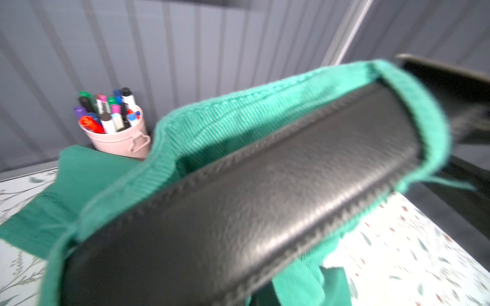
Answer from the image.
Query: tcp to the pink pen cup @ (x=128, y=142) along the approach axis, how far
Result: 22.6 centimetres
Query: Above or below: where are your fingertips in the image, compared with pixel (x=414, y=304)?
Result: above
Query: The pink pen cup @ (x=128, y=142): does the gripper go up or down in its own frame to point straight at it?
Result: down
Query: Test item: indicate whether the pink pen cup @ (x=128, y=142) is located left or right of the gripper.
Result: left
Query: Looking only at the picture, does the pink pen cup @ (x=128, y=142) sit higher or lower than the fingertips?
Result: higher
